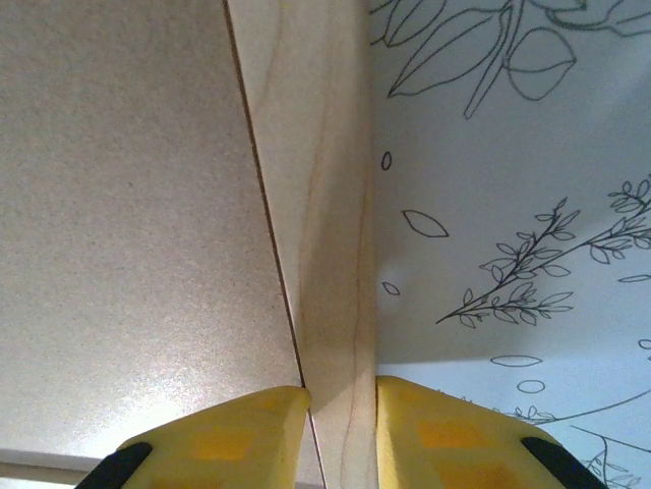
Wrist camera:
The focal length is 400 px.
the white cloth at (509, 132) left or right of hand	Right.
the speckled brown board at (132, 224) left or right of hand	Left.
Image up/down needed from the gripper axis for the white cloth at (509, 132)	Up.
the speckled brown board at (132, 224) up/down offset (gripper frame)	4.1 centimeters up.
the speckled brown board at (132, 224) forward distance from tips along the gripper's axis	0.5 centimeters.
